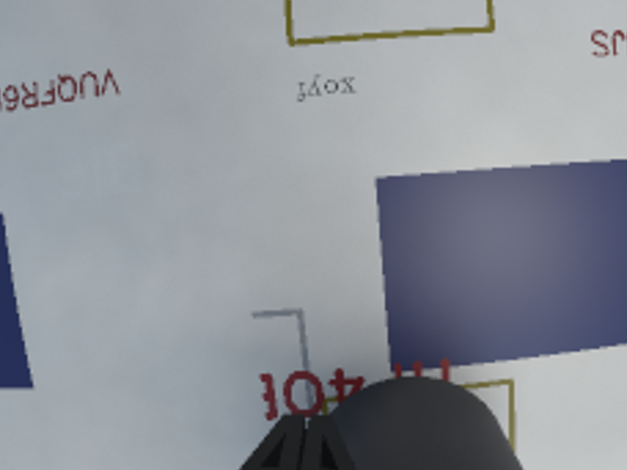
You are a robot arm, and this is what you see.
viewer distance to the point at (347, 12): 19cm.
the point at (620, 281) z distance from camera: 20cm.
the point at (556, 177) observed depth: 20cm.
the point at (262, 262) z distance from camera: 21cm.
